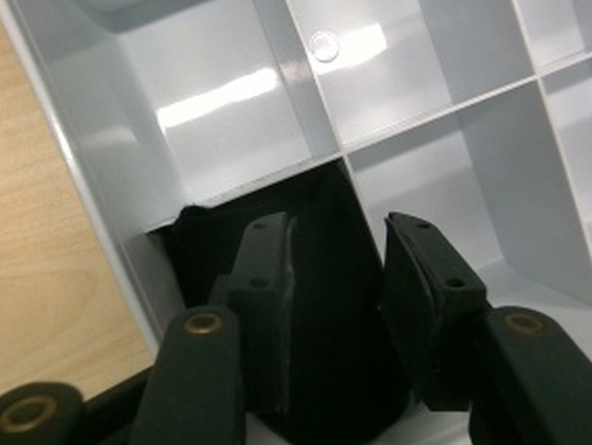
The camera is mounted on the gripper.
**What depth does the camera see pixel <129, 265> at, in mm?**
105 millimetres

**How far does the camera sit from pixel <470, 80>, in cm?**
16.1 centimetres

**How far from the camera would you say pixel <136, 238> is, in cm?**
11.4 centimetres

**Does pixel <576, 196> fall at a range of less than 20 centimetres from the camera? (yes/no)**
yes

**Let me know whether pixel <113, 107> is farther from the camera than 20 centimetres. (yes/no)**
no

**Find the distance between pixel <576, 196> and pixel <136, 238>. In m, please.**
0.125 metres

